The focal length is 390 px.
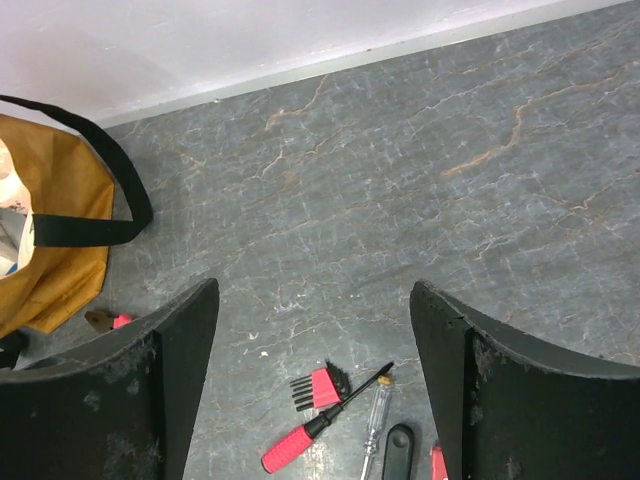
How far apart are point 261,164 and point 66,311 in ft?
1.097

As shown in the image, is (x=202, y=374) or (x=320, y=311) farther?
(x=320, y=311)

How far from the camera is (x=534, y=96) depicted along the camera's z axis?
16.19 inches

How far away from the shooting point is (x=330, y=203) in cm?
45.6

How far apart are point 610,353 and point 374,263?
0.222 metres

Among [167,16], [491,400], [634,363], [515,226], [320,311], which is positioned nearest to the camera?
[491,400]

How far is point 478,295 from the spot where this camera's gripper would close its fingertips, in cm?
28.0

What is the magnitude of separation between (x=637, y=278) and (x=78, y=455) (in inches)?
16.57

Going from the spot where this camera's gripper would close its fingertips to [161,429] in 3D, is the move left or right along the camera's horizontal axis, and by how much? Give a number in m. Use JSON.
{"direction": "left", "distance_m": 0.036}

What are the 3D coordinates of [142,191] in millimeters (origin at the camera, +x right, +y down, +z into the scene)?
(-231, -66, 512)

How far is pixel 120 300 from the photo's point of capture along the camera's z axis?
20.52 inches

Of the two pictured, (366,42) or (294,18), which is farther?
(366,42)

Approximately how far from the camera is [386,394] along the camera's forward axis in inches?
14.95

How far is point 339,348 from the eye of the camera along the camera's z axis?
0.409 m

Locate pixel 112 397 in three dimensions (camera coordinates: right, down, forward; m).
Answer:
(-0.038, 0.029, 0.072)

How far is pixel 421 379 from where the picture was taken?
1.230 feet

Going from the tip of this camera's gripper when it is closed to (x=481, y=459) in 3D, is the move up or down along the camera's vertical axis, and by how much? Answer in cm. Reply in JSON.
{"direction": "down", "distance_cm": 3.1}

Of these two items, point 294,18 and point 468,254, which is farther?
point 294,18

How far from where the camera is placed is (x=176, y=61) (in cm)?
52.5

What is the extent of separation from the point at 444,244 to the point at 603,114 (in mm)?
201

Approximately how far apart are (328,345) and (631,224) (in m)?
0.307

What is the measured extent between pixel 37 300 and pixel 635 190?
0.658m

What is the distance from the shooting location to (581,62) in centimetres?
40.5

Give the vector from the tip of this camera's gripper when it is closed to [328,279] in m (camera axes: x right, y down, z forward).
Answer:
(0.013, 0.024, 0.284)

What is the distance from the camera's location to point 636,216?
35.2 centimetres

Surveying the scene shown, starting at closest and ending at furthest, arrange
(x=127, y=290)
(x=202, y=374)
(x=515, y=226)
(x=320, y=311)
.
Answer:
(x=202, y=374), (x=515, y=226), (x=320, y=311), (x=127, y=290)

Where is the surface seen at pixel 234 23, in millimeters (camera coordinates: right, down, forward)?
(-101, -262, 467)
